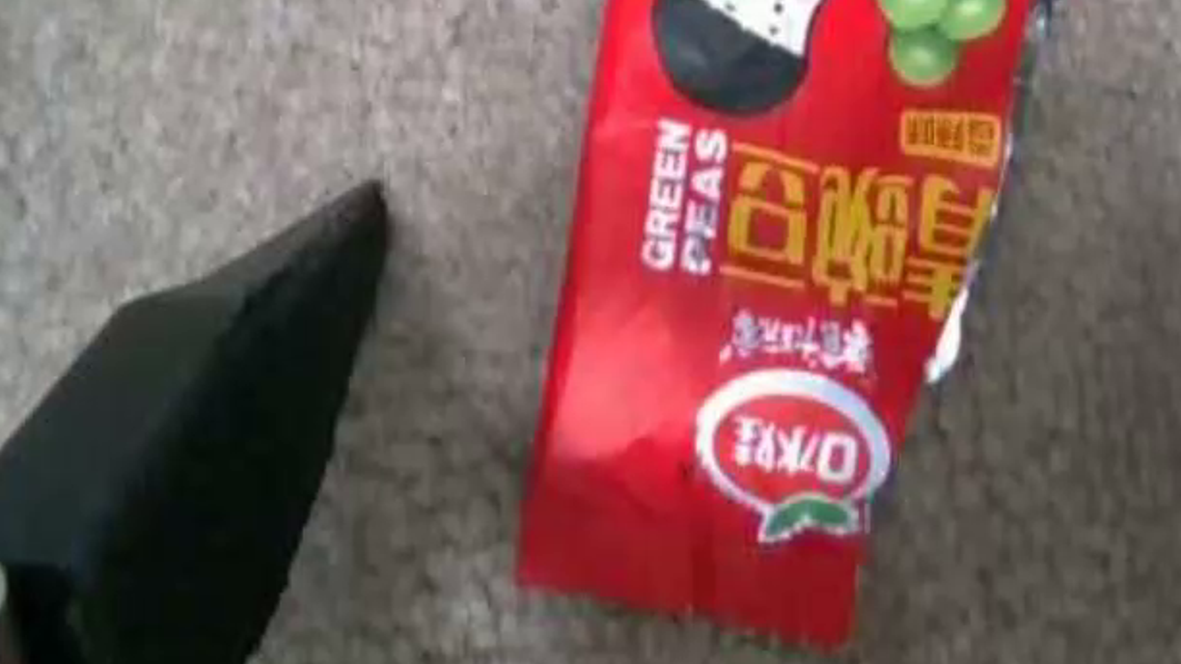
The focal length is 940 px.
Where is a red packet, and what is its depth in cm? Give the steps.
Pixel: (819, 16)
Opposite edges: (581, 167), (974, 247)
Span in the image = √((974 - 581)² + (247 - 167)²) = 401 px
Actual span ≈ 4.4 cm
Distance = focal length × actual span / span in the image = 940 × 4.4 / 401 = 10.3 cm
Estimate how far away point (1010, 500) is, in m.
0.112
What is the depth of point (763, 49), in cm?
10.7
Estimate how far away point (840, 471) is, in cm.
10.3
